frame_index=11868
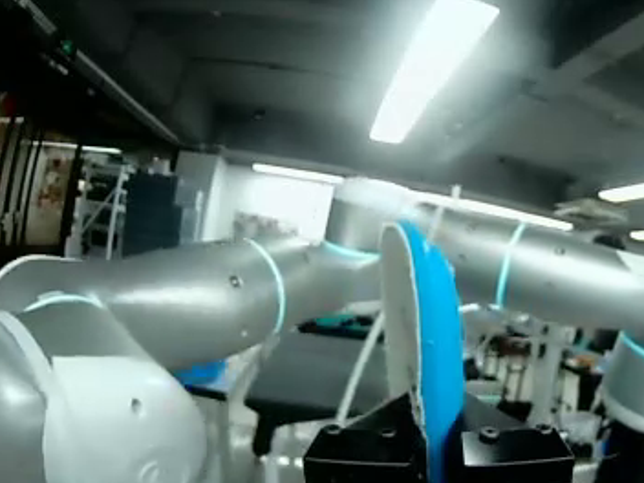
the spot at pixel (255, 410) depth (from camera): 4.1 ft
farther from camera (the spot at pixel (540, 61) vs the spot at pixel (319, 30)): The spot at pixel (319, 30)
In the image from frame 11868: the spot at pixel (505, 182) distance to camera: 15.2 ft
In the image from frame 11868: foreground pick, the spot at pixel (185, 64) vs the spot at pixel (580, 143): The spot at pixel (580, 143)
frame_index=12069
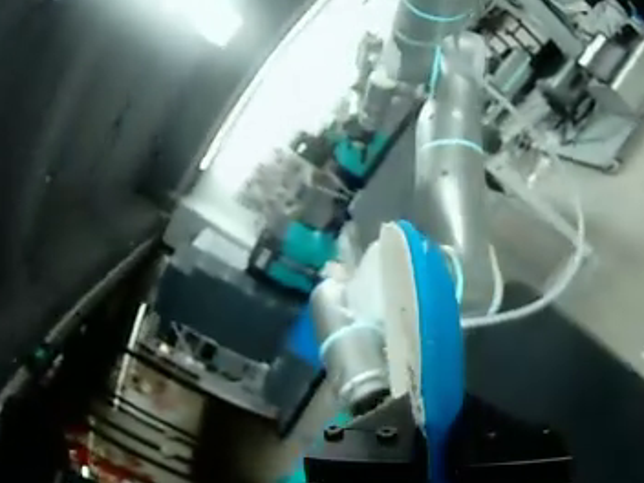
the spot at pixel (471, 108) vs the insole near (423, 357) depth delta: 1.2 ft
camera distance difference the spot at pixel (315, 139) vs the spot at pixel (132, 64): 6.5 ft
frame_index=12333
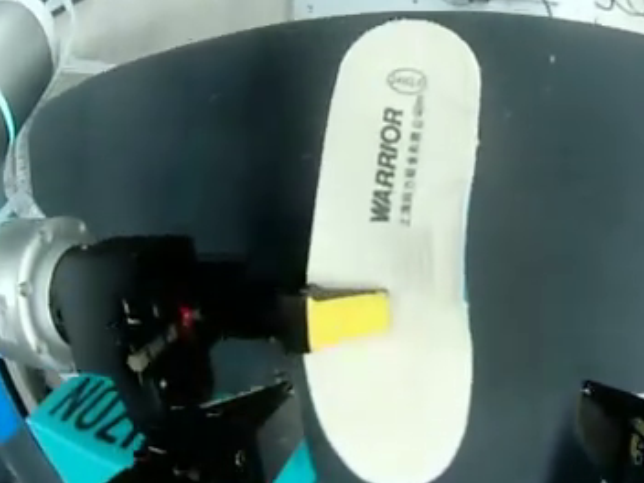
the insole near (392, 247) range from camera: 0.6 ft
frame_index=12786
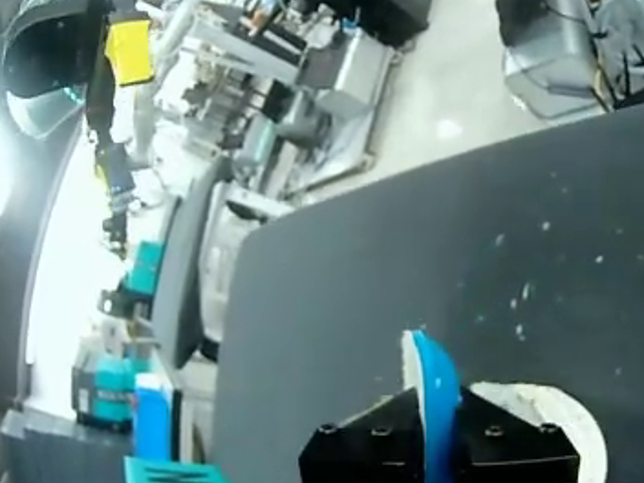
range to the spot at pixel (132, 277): 8.0 ft
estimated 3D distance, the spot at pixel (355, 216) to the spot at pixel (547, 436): 1.0 ft
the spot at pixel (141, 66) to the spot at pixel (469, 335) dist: 0.8 ft
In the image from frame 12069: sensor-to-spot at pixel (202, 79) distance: 14.9 ft
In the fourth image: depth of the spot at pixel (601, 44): 2.0 ft
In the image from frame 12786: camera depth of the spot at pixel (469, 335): 0.7 ft
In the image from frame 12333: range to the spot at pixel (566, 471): 1.1 ft
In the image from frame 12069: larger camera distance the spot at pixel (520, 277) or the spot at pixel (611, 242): The spot at pixel (520, 277)
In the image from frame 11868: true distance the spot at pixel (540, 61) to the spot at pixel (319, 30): 5.7 ft
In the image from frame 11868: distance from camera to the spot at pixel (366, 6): 7.6 ft
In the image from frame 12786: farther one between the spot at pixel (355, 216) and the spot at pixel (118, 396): The spot at pixel (118, 396)
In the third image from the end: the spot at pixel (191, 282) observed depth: 6.0 ft
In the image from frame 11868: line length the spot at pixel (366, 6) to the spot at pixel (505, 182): 10.8 ft
